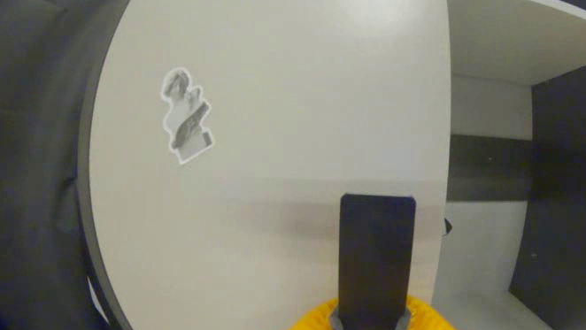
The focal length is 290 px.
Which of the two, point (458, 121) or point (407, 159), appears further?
point (458, 121)

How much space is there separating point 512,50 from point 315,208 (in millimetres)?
325

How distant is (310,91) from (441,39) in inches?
3.52

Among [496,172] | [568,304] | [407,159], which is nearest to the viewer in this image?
[407,159]

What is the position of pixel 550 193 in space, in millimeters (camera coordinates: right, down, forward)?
(367, 52, 284)

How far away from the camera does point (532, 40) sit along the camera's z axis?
202 millimetres

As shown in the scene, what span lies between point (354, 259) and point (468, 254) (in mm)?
384

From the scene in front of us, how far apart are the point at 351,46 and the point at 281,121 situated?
2.54 inches

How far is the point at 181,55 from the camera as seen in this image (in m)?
0.173

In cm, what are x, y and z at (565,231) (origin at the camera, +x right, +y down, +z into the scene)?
(35.8, 11.1, 24.0)

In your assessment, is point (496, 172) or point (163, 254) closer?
point (163, 254)

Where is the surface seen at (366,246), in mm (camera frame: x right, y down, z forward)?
(29, 38, 109)

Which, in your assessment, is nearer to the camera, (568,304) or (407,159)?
(407,159)

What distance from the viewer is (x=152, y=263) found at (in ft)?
0.602

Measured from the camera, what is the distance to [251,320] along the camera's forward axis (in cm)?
16.8

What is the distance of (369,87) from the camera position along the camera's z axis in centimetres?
14.9

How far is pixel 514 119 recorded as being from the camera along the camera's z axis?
1.154 feet

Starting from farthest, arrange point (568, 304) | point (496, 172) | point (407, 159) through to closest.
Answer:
point (496, 172) → point (568, 304) → point (407, 159)

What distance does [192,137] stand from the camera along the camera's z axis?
0.168 meters

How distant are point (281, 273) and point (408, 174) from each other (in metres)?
0.101

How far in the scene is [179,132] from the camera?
17.0cm

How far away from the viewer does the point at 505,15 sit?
182 mm

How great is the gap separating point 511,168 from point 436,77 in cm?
34.6
